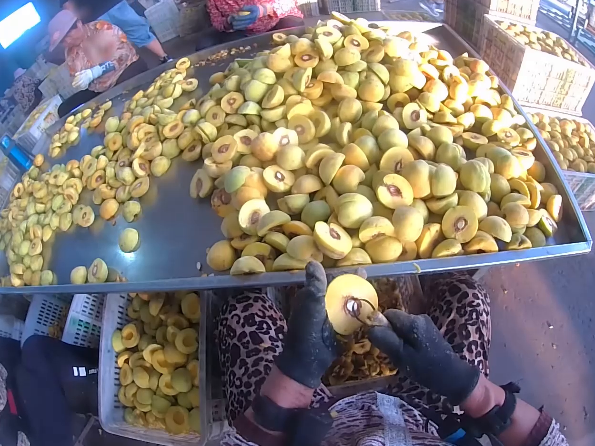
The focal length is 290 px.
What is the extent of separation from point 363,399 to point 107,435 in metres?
1.000

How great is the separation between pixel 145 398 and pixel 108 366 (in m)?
0.142

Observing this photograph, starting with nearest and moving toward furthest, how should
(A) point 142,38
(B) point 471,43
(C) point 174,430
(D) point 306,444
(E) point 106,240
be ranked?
(D) point 306,444 < (C) point 174,430 < (E) point 106,240 < (B) point 471,43 < (A) point 142,38

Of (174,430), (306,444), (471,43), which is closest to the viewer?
(306,444)

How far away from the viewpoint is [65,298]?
921 millimetres

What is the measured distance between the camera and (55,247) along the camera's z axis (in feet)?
2.415

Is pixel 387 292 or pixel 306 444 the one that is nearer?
pixel 306 444

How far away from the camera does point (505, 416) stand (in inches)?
8.26

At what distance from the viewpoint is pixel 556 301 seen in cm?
69.5

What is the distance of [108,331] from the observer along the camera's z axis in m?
0.665

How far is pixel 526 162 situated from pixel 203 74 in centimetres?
114.8

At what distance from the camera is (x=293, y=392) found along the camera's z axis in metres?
0.298

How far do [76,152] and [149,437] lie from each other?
124.6 cm

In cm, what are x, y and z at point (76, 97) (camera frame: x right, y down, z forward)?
(-145.1, -88.8, 139.8)

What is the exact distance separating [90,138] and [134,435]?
3.978 feet

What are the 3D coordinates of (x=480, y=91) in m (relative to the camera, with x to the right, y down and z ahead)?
(0.476, -0.364, 0.608)

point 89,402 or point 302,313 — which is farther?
point 89,402

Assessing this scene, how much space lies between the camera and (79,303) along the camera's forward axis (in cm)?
75.3

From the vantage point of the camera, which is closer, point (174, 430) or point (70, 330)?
point (174, 430)

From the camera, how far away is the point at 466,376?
23.8cm

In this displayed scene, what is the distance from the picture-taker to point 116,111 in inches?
43.59

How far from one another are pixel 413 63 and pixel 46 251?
4.170ft

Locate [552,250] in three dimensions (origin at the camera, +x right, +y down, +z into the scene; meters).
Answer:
(0.491, 0.035, 0.401)
